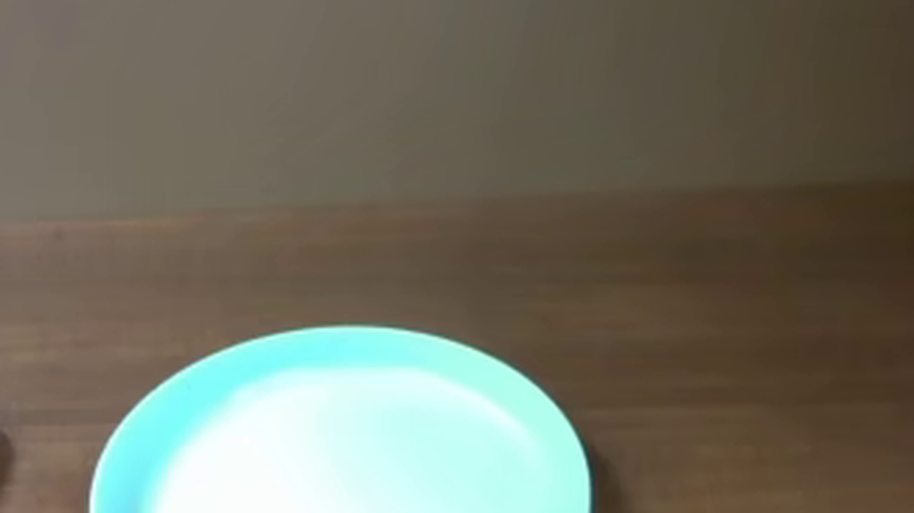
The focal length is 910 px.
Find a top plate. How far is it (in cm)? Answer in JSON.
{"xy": [340, 497], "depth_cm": 35.3}
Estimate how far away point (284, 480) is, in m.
0.360
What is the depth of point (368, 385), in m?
0.409
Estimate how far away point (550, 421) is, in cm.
36.7
